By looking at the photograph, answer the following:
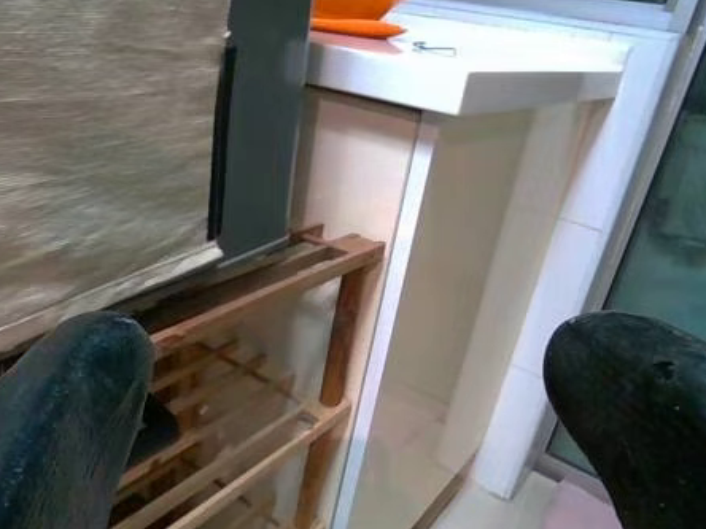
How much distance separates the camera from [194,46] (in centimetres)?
35.2

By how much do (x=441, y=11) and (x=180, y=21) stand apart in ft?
2.697

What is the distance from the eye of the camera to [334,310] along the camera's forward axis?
2.090 feet

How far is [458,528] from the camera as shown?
3.577 ft

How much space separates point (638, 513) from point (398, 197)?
51.5cm

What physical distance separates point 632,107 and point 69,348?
1.009m

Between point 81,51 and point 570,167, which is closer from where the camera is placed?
point 81,51

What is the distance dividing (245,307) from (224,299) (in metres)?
0.016

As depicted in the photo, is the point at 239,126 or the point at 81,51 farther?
the point at 239,126

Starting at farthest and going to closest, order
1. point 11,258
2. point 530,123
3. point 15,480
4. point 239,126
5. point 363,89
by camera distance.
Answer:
point 530,123 → point 363,89 → point 239,126 → point 11,258 → point 15,480

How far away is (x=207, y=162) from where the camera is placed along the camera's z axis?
39.4 cm

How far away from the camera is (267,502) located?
28.72 inches

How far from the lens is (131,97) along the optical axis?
32.4 cm

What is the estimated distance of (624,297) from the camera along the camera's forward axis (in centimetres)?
116.4

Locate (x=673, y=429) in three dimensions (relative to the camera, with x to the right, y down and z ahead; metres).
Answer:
(0.036, 0.019, 0.075)

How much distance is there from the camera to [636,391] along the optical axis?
0.080 m

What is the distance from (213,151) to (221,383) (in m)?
0.342

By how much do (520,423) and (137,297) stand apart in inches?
34.89

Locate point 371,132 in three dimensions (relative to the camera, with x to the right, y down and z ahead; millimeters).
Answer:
(15, -118, 586)

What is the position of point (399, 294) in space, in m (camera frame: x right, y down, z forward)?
(0.044, 0.030, 0.624)

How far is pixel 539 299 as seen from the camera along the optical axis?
3.469ft

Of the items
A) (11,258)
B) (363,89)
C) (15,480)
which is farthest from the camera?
(363,89)

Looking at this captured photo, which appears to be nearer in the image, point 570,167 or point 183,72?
point 183,72
